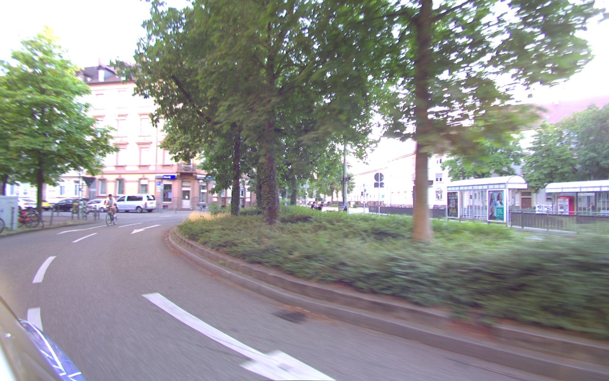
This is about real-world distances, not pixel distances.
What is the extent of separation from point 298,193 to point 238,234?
2184cm

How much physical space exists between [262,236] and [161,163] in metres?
34.7

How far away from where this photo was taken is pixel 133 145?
3976 cm

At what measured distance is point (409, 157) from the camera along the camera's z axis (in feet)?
194

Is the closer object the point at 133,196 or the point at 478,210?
the point at 478,210

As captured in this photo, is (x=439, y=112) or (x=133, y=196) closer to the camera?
(x=439, y=112)

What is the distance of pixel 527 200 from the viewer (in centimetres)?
5061

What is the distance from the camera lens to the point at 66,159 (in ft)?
67.7

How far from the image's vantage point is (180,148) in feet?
51.0

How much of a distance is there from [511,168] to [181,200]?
4568cm

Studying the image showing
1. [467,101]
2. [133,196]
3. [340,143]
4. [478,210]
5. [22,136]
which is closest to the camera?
[467,101]

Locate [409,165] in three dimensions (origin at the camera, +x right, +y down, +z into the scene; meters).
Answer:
(20.57, -4.28, 59.17)

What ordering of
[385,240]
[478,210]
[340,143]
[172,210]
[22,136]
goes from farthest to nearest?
[172,210]
[478,210]
[22,136]
[340,143]
[385,240]

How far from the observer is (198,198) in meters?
39.2

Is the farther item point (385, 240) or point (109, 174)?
point (109, 174)

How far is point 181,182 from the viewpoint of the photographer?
38.4 meters

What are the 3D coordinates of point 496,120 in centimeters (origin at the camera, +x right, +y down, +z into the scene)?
(395, -134, 635)

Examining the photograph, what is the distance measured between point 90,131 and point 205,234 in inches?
529

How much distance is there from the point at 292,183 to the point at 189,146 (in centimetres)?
855

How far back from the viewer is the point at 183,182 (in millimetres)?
38568

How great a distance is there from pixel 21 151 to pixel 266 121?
629 inches

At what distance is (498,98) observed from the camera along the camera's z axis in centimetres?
492

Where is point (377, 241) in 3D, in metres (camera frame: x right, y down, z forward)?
(1.93, 1.25, 7.84)
